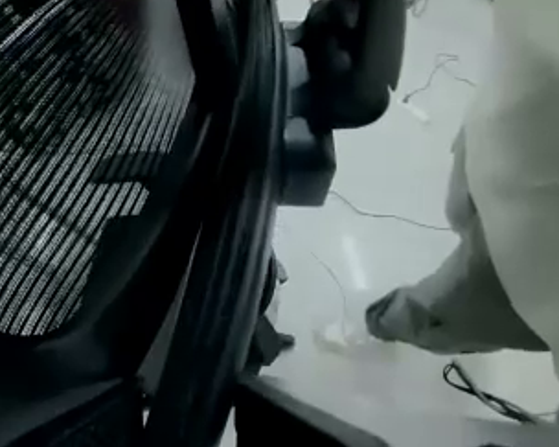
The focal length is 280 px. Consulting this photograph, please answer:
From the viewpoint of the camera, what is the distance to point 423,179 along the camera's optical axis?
1369mm

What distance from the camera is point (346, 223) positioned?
1.268m

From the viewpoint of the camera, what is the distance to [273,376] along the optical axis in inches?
37.24

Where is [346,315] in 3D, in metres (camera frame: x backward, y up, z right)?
(-1.060, -0.339, 0.263)

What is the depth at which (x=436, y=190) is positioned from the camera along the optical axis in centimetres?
133.7

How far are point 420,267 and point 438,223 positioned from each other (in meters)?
0.237

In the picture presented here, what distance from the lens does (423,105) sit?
5.210 feet

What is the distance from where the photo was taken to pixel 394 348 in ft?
3.283

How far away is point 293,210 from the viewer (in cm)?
131.6

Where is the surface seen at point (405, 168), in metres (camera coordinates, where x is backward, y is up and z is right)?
(-1.403, 0.267, 0.622)

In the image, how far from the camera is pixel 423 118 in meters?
1.542

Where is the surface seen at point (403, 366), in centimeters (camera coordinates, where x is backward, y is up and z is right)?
(-97.4, -50.2, 47.9)

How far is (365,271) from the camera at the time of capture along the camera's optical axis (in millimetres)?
1156

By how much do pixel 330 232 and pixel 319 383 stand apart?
0.608 metres
